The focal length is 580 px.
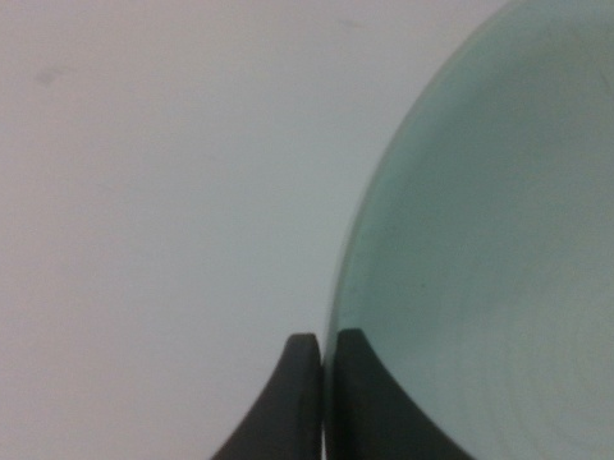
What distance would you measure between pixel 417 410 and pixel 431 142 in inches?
2.91

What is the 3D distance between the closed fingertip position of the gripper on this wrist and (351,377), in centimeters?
2.4

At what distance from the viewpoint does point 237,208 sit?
296mm

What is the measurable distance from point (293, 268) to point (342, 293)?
0.486ft

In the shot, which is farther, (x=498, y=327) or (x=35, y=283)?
(x=35, y=283)

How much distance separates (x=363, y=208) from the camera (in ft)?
0.996

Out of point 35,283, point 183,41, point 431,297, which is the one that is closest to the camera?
point 431,297

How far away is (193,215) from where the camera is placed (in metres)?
0.294

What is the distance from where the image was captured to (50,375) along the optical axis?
278 millimetres

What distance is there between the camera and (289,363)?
0.330ft

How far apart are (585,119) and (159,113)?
212mm

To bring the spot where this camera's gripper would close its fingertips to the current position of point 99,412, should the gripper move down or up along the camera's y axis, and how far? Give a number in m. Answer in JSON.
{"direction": "down", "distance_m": 0.057}

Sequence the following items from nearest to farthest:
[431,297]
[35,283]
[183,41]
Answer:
[431,297] < [35,283] < [183,41]

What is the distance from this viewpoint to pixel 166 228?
29.1 centimetres

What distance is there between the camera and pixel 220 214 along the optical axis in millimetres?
295

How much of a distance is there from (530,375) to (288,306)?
16.2cm

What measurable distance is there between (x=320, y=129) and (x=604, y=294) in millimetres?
186

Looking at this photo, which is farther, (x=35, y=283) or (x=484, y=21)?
(x=484, y=21)

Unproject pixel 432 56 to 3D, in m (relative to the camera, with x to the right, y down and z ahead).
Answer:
(0.069, -0.095, 0.317)

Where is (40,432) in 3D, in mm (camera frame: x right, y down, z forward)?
(-124, 95, 273)

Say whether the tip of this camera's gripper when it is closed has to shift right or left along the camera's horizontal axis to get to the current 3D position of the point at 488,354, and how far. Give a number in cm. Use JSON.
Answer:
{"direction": "right", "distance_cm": 3.8}

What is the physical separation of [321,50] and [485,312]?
0.209 meters

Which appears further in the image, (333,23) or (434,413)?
(333,23)

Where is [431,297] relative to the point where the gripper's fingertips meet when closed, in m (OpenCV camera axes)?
(0.024, -0.013, 0.020)

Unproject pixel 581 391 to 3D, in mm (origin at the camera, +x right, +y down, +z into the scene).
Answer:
(71, 42, 148)

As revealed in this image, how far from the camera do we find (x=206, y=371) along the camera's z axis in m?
0.285

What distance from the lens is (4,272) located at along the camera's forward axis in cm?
28.1
